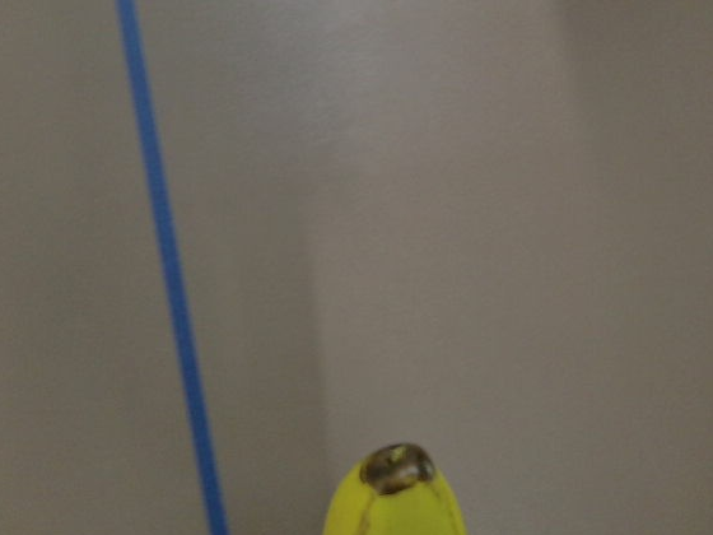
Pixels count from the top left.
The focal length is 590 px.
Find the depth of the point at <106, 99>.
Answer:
The depth is 31.2 cm.
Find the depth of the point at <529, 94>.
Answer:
The depth is 32.5 cm.
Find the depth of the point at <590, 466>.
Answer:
The depth is 32.7 cm.
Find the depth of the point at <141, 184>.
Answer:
The depth is 31.4 cm.
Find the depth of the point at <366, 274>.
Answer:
The depth is 32.0 cm.
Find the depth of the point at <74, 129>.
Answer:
The depth is 31.2 cm.
